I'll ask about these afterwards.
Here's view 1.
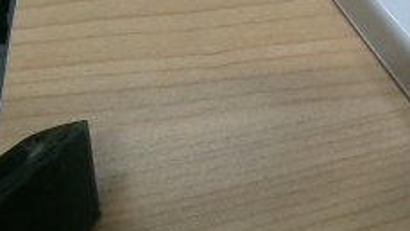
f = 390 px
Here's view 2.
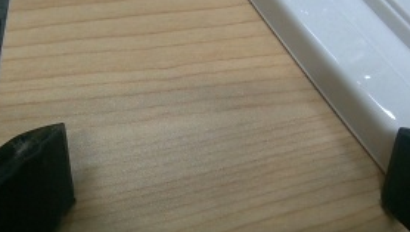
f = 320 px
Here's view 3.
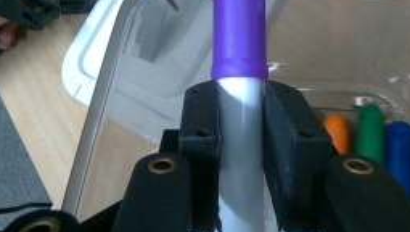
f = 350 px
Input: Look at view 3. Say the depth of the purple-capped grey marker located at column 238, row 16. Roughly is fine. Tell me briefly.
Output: Estimated at 0.11 meters.
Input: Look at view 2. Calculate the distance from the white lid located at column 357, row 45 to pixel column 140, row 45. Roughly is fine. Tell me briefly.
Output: Around 0.08 meters, point to point.
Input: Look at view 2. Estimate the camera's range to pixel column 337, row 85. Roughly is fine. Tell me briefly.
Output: Approximately 0.11 meters.
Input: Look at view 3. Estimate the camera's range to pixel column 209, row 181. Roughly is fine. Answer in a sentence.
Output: The depth is 0.08 meters.
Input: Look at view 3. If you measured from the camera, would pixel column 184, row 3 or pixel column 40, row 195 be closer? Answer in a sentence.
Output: It looks like pixel column 184, row 3 is nearer.
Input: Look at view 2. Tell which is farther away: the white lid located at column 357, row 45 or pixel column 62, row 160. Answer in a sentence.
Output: The white lid located at column 357, row 45 is the more distant one.
